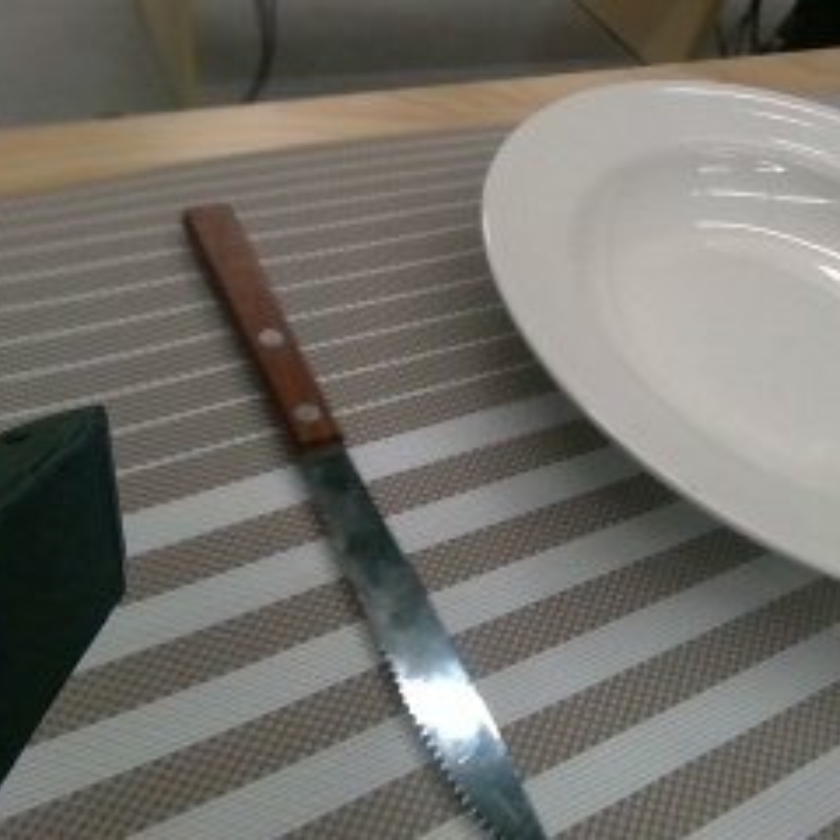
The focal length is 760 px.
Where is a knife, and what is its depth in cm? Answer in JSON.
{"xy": [442, 698], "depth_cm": 16.2}
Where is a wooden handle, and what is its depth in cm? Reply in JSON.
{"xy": [218, 239], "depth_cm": 23.3}
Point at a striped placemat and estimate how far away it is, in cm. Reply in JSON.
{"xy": [726, 705], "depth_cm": 17.3}
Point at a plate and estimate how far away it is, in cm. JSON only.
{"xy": [775, 278], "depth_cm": 26.4}
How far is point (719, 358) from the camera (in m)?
0.237
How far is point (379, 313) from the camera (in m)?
0.237
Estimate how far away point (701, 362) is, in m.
0.234
